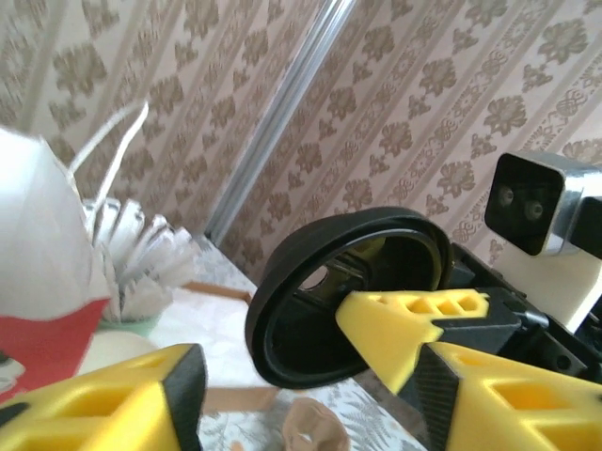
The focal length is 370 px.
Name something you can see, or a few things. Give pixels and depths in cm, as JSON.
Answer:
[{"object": "lid", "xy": [310, 301], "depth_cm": 14.6}]

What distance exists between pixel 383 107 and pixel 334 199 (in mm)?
214

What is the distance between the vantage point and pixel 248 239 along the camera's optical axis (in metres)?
0.918

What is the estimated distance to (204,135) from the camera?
723mm

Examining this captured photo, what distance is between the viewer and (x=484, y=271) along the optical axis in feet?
0.611

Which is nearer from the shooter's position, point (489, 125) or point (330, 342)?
point (330, 342)

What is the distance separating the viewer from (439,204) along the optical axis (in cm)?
70.2

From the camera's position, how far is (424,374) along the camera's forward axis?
0.297 ft

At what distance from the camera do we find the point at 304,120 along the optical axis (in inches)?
32.25

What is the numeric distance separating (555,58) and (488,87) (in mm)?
104

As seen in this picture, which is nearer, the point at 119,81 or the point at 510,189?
the point at 510,189

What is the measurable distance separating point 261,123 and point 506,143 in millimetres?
503

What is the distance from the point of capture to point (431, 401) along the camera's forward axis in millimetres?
87

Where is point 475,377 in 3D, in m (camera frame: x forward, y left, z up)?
(0.071, -0.033, -0.029)

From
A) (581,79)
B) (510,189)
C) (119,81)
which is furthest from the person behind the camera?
(581,79)

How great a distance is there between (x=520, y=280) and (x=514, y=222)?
32mm

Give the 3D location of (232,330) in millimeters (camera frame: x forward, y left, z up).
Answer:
(599, 117, -171)

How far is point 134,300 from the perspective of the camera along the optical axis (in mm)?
326
